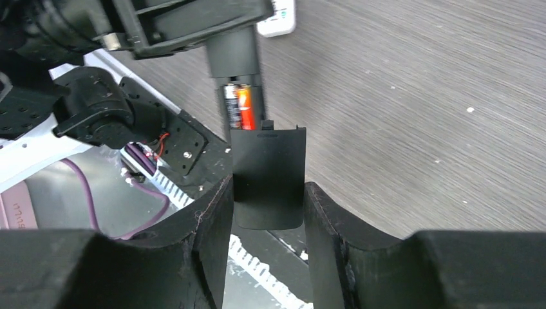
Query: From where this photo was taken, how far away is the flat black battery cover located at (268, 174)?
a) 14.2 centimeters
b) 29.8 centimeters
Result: a
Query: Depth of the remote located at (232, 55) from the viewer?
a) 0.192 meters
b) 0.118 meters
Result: a
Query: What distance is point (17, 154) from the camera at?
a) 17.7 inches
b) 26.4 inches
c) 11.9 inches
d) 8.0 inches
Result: c
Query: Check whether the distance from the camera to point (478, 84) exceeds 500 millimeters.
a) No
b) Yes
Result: a
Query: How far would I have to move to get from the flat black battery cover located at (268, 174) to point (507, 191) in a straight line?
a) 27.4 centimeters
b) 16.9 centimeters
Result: a
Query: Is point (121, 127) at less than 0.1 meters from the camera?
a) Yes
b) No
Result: b
